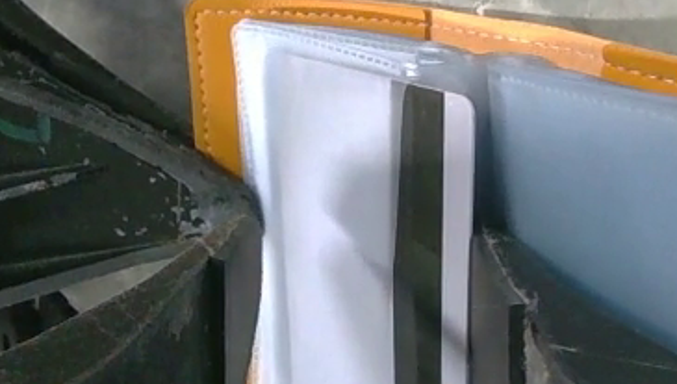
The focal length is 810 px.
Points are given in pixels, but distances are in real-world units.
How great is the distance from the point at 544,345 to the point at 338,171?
7.8 cm

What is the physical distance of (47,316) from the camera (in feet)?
1.07

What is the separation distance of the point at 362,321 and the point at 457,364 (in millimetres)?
24

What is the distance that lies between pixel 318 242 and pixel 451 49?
0.05 m

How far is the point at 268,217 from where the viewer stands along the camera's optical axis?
0.18 m

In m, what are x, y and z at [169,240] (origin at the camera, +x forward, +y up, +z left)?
(0.186, -0.011, 0.038)

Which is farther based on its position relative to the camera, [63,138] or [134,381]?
[63,138]

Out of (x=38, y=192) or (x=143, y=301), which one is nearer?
(x=143, y=301)

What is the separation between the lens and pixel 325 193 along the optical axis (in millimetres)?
163

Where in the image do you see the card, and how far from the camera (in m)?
(344, 166), 0.156 m

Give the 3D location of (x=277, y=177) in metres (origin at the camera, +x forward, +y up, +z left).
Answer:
(0.173, 0.003, 0.013)

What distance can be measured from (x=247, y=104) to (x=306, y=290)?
4.2cm

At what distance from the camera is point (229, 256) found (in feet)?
0.42

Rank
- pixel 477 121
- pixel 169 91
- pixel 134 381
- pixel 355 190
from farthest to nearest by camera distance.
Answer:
pixel 169 91
pixel 355 190
pixel 477 121
pixel 134 381

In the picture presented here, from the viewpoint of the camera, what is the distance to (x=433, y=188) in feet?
0.46

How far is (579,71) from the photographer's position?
12.3 cm

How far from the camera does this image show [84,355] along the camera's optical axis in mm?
88

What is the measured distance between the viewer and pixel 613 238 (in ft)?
0.39
